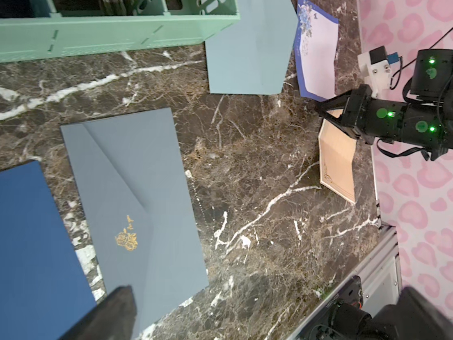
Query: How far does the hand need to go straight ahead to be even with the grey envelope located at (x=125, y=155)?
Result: 0.196m
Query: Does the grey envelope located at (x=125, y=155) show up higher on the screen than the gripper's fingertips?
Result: Yes
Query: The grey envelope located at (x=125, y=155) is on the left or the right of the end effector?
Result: Left
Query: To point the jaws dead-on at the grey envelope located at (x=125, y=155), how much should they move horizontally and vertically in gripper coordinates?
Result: 0.149m to the left, 0.053m down
